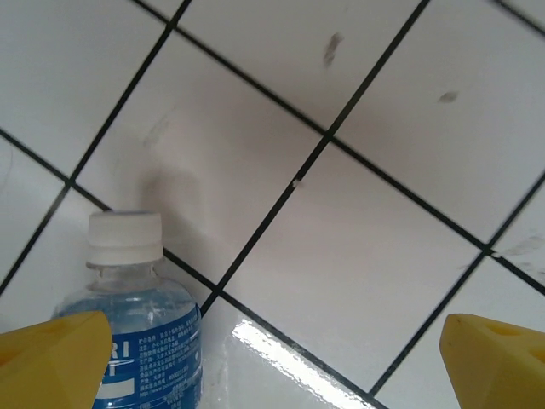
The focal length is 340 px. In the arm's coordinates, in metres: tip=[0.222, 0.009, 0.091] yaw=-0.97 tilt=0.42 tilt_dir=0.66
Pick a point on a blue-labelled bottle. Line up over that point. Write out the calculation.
Blue-labelled bottle: at (140, 341)
Where the gripper would land: (278, 263)
Offset right in the image ≈ -0.051 m
Offset up in the image ≈ -0.017 m
Image right, in the arm's axes = (cos(yaw), sin(yaw)) = (cos(-0.97), sin(-0.97)) = (0.565, -0.825)
Image up, in the arm's axes = (-sin(yaw), cos(yaw)) = (0.825, 0.565)
Move = offset right * image right + offset up * image up = -0.051 * (0.565, -0.825) + (-0.017) * (0.825, 0.565) = (-0.043, 0.032) m
New position = tip + move = (0.222, 0.009) + (-0.043, 0.032) = (0.179, 0.041) m
Distance to move = sqrt((-0.043)^2 + 0.032^2) = 0.054 m
Lined up before moving (within 0.02 m)? 0.054 >= 0.02, so no
